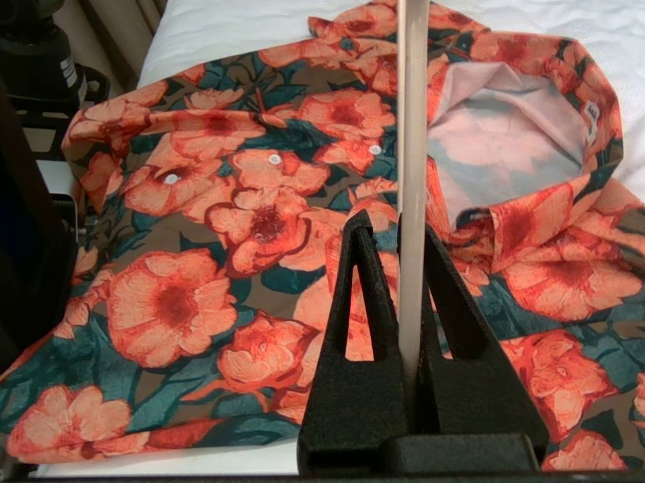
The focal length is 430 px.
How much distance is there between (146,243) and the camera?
38.4 cm

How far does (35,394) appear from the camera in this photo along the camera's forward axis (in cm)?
32.9

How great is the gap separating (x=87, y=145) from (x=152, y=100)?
0.09m

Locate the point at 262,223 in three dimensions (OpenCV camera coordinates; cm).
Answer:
(-5.5, -1.6, 40.5)

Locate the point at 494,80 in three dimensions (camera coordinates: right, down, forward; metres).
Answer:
(0.185, -0.174, 0.452)

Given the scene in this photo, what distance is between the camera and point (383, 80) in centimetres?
50.3

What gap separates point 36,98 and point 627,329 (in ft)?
2.43

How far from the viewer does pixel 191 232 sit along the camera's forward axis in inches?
15.53

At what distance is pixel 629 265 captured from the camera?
30.2cm

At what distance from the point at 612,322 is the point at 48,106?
719 millimetres

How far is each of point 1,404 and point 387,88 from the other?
0.46 meters

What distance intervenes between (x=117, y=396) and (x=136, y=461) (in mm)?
47

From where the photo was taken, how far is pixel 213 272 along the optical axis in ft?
1.25

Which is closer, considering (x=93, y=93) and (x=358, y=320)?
(x=358, y=320)

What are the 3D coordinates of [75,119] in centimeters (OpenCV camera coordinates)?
(-28.8, -14.3, 52.7)

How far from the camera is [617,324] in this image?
0.28m

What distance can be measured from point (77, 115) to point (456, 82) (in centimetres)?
43.8

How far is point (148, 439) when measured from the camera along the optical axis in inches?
11.44

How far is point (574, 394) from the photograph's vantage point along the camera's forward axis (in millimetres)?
263
